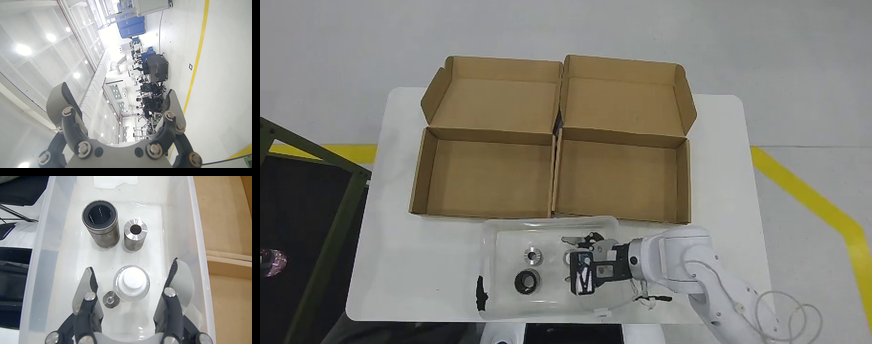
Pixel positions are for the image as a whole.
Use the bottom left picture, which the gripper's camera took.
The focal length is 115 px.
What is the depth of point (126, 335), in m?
0.202
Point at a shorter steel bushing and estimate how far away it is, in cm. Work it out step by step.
Location: (135, 238)
Endpoints: (124, 234), (146, 234)
Apparent size = 146 - 124 = 22 px
Real size ~ 3.6 cm
Depth = focal length * real size / apparent size = 115 * 3.6 / 22 = 18.8 cm
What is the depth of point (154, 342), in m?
0.059
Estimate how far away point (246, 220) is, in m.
0.257
